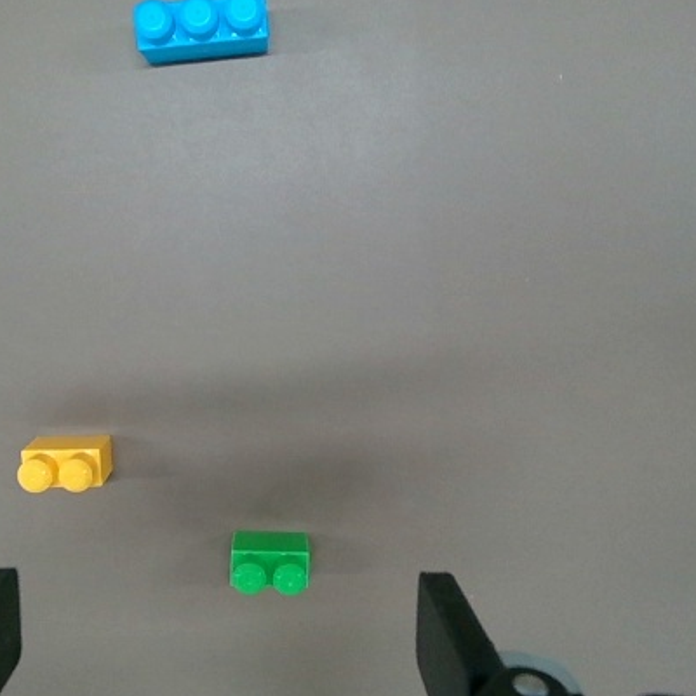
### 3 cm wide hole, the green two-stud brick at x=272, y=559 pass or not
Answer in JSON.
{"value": false}

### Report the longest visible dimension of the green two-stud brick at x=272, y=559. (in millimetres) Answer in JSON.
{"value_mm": 62}

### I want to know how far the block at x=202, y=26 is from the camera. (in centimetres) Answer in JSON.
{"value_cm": 46.9}

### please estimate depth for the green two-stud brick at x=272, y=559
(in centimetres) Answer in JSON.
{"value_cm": 53.4}

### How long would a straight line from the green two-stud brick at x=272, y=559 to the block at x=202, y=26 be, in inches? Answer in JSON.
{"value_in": 15.8}

